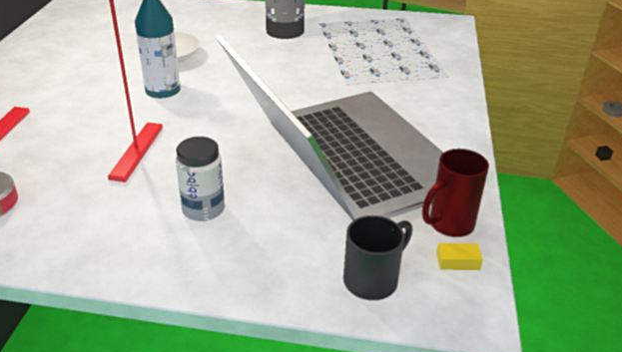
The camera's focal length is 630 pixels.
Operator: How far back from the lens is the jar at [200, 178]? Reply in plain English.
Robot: The photo places the jar at [200, 178] at a depth of 85.7 centimeters.
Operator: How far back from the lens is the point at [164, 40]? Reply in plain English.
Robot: The photo places the point at [164, 40] at a depth of 112.0 centimeters.
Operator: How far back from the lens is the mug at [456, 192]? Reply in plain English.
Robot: The photo places the mug at [456, 192] at a depth of 85.2 centimeters.
